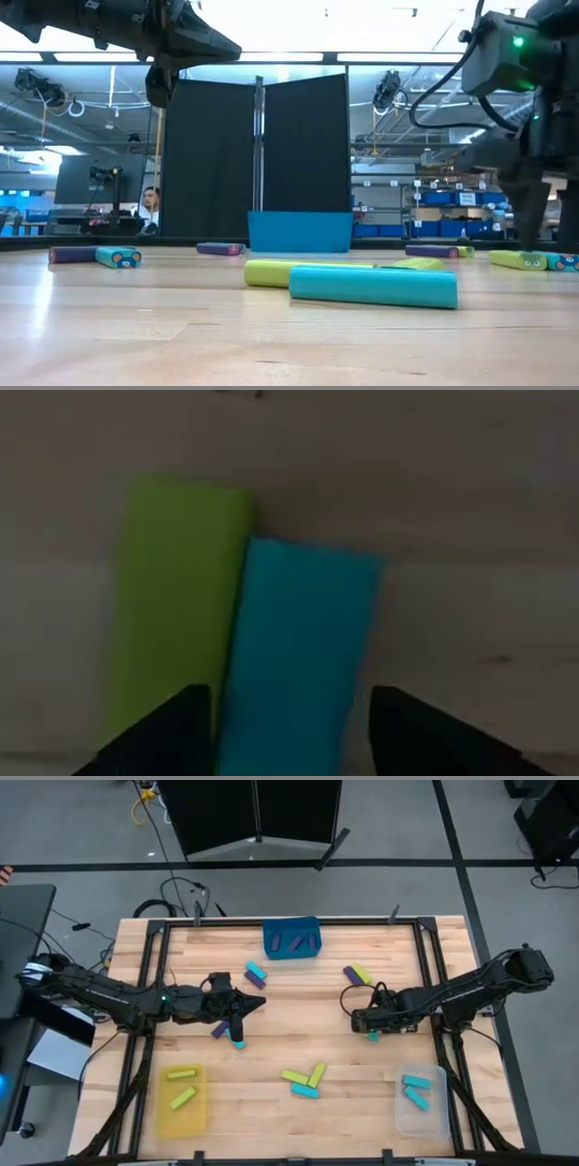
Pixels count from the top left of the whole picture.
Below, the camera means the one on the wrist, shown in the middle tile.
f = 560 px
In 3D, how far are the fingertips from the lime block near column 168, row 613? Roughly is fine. 3 cm in a straight line.
